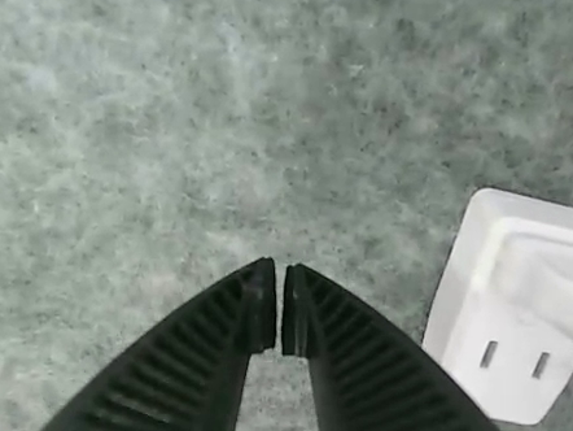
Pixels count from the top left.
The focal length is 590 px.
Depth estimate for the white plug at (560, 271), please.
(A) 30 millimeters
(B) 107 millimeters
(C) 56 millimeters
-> (B) 107 millimeters
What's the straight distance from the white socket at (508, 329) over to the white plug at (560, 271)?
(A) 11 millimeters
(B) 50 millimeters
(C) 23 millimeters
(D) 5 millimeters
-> (C) 23 millimeters
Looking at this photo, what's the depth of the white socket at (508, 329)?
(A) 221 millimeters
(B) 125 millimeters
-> (B) 125 millimeters
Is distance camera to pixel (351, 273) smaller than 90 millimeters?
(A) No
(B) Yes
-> (A) No
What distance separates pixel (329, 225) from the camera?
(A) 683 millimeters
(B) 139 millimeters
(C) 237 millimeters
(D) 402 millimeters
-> (B) 139 millimeters
